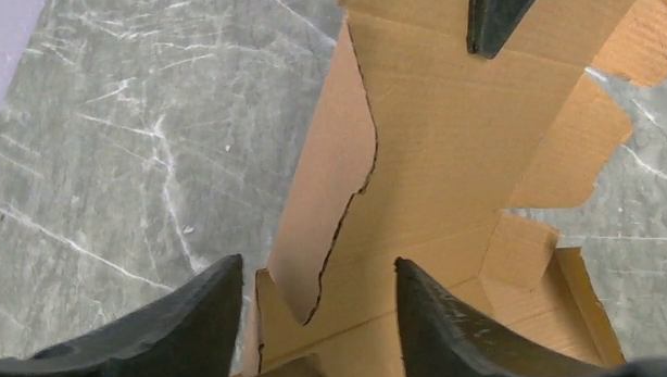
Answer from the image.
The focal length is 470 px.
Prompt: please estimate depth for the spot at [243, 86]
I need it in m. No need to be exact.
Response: 0.43 m

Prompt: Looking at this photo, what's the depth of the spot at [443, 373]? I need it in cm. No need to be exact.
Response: 8 cm

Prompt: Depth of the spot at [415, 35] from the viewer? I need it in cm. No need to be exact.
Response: 15 cm

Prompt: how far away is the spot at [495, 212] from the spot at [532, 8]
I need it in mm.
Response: 126 mm

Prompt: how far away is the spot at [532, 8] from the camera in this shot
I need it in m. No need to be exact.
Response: 0.18 m

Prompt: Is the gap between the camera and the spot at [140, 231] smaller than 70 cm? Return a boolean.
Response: true

